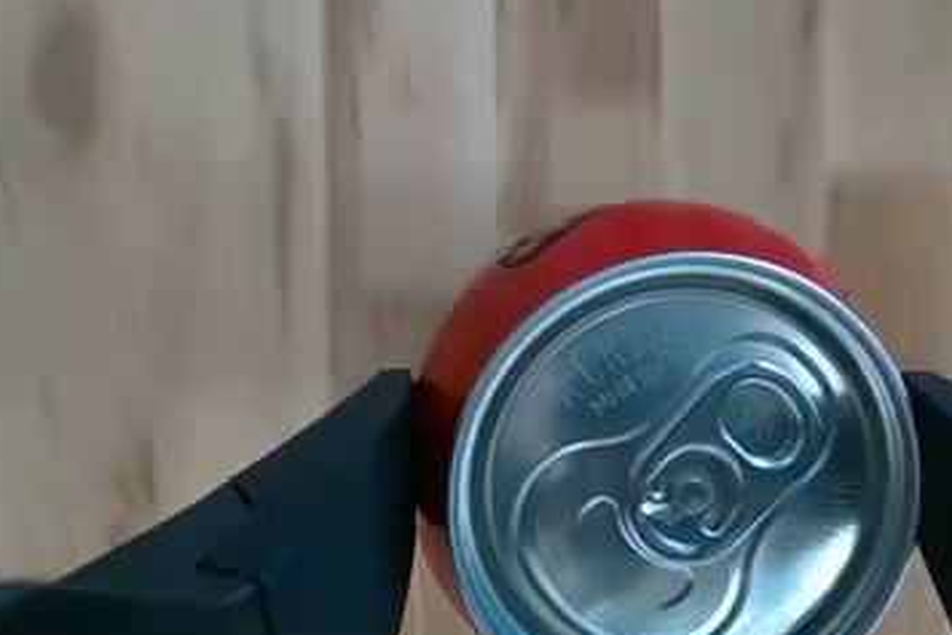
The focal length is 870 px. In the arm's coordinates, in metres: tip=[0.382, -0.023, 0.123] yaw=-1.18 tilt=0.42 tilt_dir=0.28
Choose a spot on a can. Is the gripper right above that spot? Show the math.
Can: pixel (669, 432)
Going straight down, the gripper lands at: (684, 408)
Offset right in the image ≈ -0.004 m
Offset up in the image ≈ 0.000 m
Image right, in the arm's axes = (cos(yaw), sin(yaw)) = (cos(-1.18), sin(-1.18)) = (0.381, -0.925)
Image up, in the arm's axes = (-sin(yaw), cos(yaw)) = (0.925, 0.381)
Move = offset right · image right + offset up · image up = -0.004 · (0.381, -0.925) + 0.000 · (0.925, 0.381) = (-0.002, 0.004) m
New position = tip + move = (0.382, -0.023) + (-0.002, 0.004) = (0.380, -0.019) m
Distance to move = √((-0.002)² + 0.004²) = 0.004 m
Lined up (within 0.02 m)? 0.004 < 0.02, so yes
